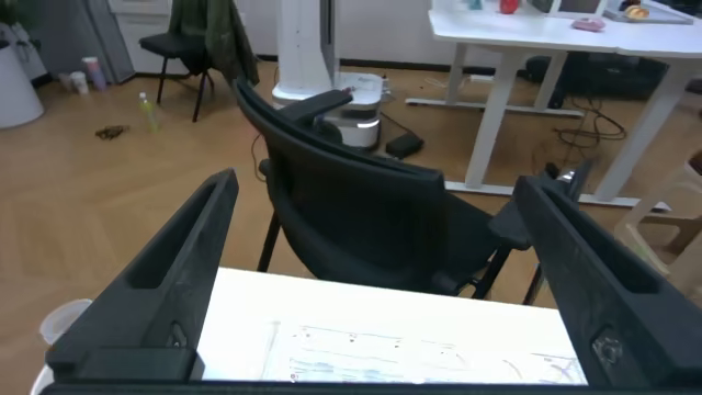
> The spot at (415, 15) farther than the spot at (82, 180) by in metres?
1.04 m
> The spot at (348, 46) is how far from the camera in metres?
2.91 m
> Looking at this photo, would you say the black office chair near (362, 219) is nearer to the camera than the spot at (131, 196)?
yes
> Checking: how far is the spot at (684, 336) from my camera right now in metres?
0.07 m
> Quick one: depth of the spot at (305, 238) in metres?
0.72 m
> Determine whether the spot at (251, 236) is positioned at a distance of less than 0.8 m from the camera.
no
